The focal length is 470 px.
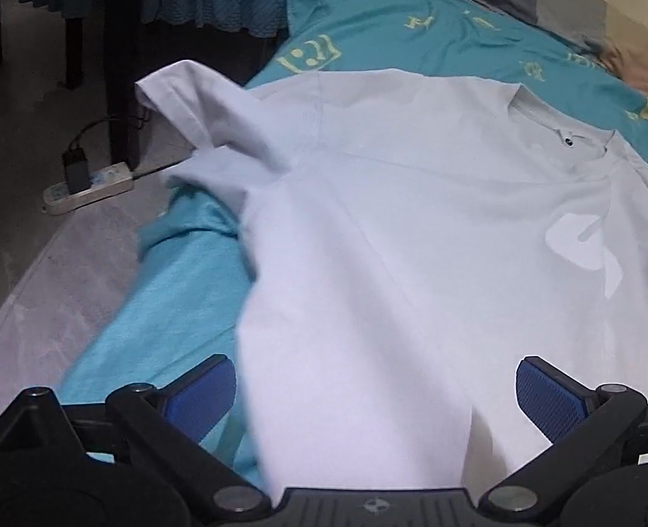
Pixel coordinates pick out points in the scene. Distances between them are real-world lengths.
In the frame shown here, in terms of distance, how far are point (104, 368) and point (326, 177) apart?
19.1 centimetres

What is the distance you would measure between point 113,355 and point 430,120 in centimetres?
34.2

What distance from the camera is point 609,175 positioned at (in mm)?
458

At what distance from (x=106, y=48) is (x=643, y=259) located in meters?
0.835

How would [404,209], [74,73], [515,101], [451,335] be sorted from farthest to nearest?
[74,73] → [515,101] → [404,209] → [451,335]

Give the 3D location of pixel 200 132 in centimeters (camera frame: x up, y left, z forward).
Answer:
(11.7, 11.3, 40.4)

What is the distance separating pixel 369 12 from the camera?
602 millimetres

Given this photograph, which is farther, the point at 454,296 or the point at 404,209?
the point at 404,209

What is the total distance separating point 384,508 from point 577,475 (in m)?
0.031

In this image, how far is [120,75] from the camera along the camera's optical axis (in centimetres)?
73.5

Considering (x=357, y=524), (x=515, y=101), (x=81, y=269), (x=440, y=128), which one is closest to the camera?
(x=357, y=524)

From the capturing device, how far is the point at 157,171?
918 mm

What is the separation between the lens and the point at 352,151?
0.368 m

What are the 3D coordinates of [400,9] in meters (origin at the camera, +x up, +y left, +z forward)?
(0.387, -0.109, 0.639)

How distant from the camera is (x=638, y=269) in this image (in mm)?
333

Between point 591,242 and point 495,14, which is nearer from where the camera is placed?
point 591,242

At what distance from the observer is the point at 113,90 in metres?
0.759

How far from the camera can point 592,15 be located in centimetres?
80.6

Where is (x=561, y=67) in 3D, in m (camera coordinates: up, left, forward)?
(0.334, -0.396, 0.676)

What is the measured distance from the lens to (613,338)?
0.281m

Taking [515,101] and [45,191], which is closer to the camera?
[515,101]

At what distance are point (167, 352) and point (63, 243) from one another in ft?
2.103

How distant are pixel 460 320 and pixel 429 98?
27.4cm
